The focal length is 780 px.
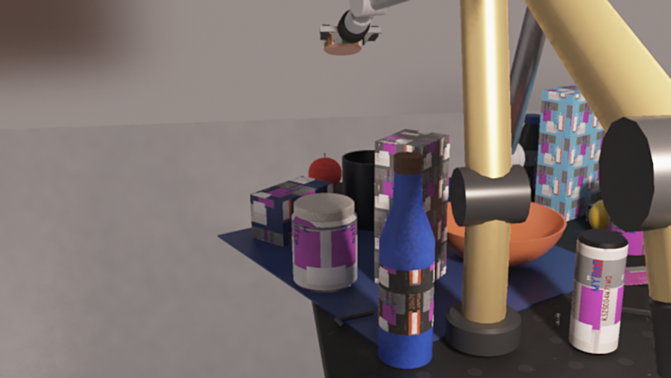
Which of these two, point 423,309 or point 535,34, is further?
point 535,34

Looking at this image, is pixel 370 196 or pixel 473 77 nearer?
pixel 473 77

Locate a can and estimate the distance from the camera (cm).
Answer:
[341,46], 168.6 cm

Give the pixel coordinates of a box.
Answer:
[280,208]

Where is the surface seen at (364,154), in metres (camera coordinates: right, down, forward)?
(0.048, -0.057, 1.303)

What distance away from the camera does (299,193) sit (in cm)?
120.2

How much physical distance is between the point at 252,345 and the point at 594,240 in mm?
1785

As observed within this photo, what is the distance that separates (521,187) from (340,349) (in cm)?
27.5

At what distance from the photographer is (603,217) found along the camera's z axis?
119.7 centimetres

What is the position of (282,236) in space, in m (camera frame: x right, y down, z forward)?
(-0.080, 0.072, 1.183)

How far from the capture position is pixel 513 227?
1.19 metres

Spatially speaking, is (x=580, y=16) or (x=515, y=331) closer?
(x=580, y=16)

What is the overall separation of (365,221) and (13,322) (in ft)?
6.10

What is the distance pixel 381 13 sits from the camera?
1.45m

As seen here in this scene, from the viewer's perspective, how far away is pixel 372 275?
3.549 feet

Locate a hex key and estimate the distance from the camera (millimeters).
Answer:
[352,316], 954 millimeters

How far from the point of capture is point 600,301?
0.85 m

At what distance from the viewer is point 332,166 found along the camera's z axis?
4.750 ft

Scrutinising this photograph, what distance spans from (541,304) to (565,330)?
0.237ft

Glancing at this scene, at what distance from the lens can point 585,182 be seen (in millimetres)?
1295
